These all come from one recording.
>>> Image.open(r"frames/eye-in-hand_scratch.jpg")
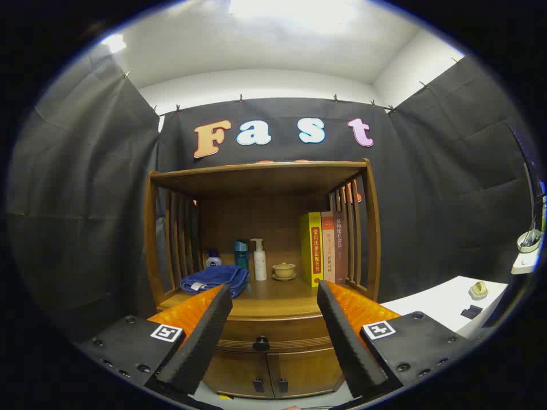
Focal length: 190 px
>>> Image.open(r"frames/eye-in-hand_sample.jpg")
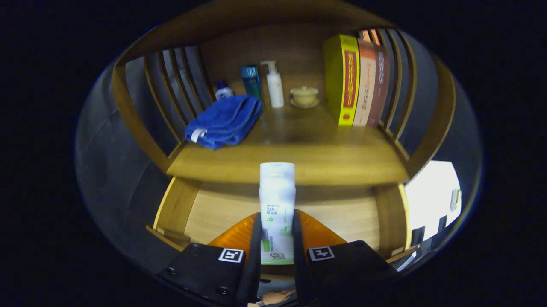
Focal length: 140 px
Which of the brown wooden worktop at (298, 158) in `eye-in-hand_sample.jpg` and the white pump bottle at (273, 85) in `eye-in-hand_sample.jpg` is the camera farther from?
white pump bottle

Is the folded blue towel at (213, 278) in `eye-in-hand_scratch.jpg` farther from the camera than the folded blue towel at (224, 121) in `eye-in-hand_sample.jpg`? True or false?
True

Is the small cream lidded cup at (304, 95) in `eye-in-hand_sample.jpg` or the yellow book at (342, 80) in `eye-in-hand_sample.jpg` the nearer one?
yellow book

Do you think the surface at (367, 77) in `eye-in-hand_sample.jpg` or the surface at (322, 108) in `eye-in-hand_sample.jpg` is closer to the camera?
surface at (367, 77) in `eye-in-hand_sample.jpg`

